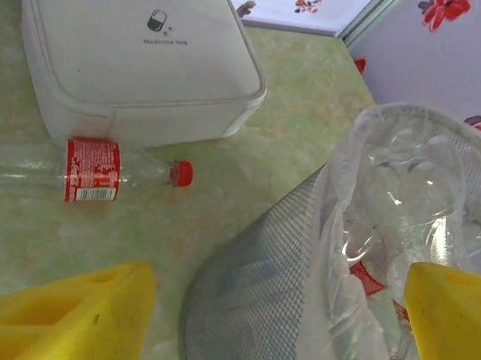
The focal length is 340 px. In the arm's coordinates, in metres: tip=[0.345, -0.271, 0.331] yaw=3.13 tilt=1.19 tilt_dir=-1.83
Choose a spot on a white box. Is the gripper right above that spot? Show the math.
White box: at (135, 37)
Spot straight below the gripper: (99, 343)
Offset right in the picture ≈ -0.062 m, ignoring height (the point only appears right of the landing spot because of the viewpoint)
Offset up in the picture ≈ 0.290 m
Picture right, in the arm's axes = (cos(yaw), sin(yaw)) = (cos(3.13), sin(3.13)) = (-1.000, 0.012)
Picture up, in the arm's axes = (-sin(yaw), cos(yaw)) = (-0.012, -1.000)
Move = offset right × picture right + offset up × picture up = -0.062 × (-1.000, 0.012) + 0.290 × (-0.012, -1.000) = (0.059, -0.291) m
Goal = tip + move = (0.345, -0.271) + (0.059, -0.291) = (0.404, -0.562) m
Distance to move = √(0.059² + (-0.291)²) = 0.297 m
Lined up (within 0.02 m)? 0.297 ≥ 0.02, so no
